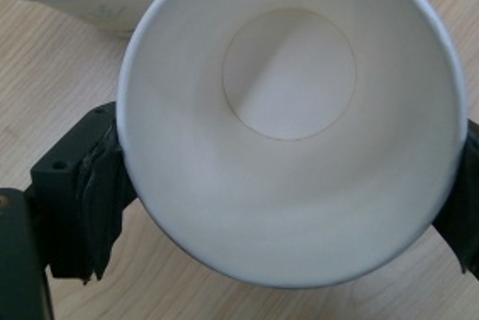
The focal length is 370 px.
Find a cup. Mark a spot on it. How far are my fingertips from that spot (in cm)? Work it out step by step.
Where the fingertips would meet: at (262, 123), depth ≈ 11.2 cm
Cup: at (290, 107), depth ≈ 14.2 cm
Ahead = object depth − fingertip depth = 14.2 − 11.2 = 3.0 cm
Right of the fingertips ≈ 1.3 cm
Down from the fingertips ≈ -0.6 cm
Total distance = √(ahead² + right² + down²) = √(3.0² + 1.3² + (-0.6)²) = 3.3 cm
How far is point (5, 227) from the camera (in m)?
0.06
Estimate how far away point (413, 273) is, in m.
0.16
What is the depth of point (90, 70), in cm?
16.5
